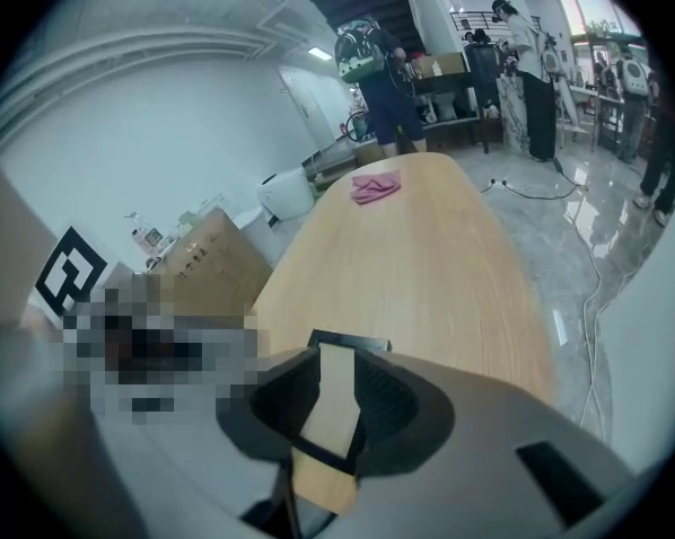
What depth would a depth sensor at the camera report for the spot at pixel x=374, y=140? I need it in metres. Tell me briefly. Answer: 1.97 m or so.
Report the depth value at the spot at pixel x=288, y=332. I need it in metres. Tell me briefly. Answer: 0.27 m.
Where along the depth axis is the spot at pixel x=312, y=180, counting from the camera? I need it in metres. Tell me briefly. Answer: Depth: 2.21 m.
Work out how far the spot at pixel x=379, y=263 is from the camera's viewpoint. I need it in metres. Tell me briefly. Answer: The depth is 0.29 m.
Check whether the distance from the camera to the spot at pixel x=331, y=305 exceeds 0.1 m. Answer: Yes
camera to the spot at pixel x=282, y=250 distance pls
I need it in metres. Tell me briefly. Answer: Around 1.49 m.
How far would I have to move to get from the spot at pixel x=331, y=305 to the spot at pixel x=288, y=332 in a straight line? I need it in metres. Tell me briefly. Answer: 0.09 m
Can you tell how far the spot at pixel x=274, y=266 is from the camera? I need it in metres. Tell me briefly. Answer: Approximately 1.34 m.
